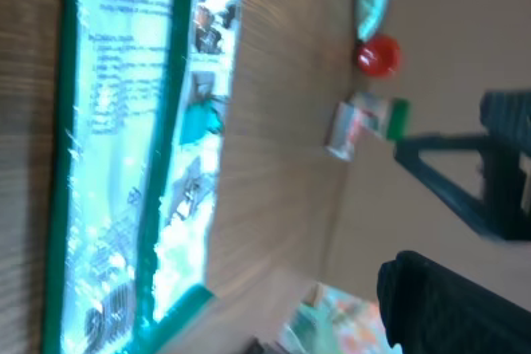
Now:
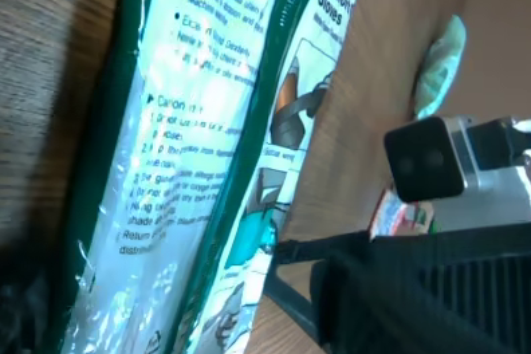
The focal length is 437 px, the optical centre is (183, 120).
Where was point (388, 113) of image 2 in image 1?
[326, 30]
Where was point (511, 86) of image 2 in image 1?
out of view
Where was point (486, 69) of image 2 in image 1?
out of view
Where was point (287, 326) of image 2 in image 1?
[252, 221]
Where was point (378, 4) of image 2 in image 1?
out of view
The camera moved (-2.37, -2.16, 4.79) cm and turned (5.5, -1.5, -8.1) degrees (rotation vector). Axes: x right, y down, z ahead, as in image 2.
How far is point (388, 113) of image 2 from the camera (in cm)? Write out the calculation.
In image 1: (326, 30)
Lens distortion: small
With the camera's turn undone = (326, 30) rotated by (-5.5, 1.5, 8.1) degrees = (345, 94)
Shift in x = 345 - 388 = -43 px
Pixels from centre = 345 - 183 = 162 px
Depth = (focal length * move right - pixels from centre * move ahead) / shift = (437 * (-2.37) - 162 * 4.79) / (-43) = (-1035.69 - 775.98) / (-43) = -1811.67 / (-43) = 42.1 cm
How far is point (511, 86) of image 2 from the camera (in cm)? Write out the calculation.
In image 1: out of view, so can't triangulate
Estimated depth ~ 70.7 cm
